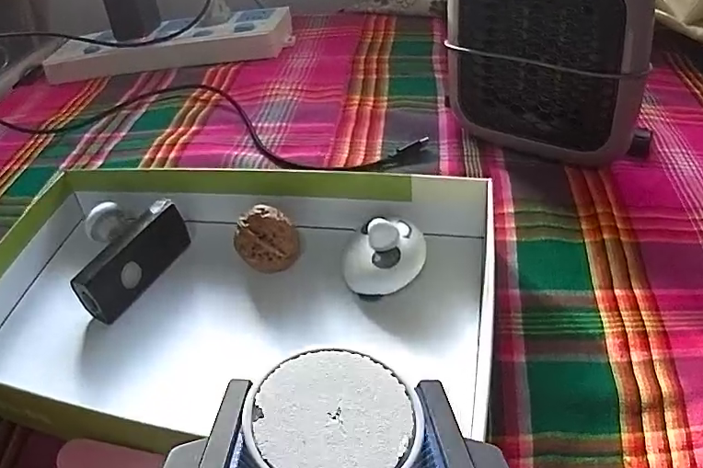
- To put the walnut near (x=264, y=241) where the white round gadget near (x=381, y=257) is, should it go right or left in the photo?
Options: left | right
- right
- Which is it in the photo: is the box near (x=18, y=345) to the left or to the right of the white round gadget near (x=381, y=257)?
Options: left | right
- left
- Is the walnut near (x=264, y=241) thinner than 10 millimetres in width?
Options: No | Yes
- No
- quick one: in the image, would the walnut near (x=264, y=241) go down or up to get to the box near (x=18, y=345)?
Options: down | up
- down
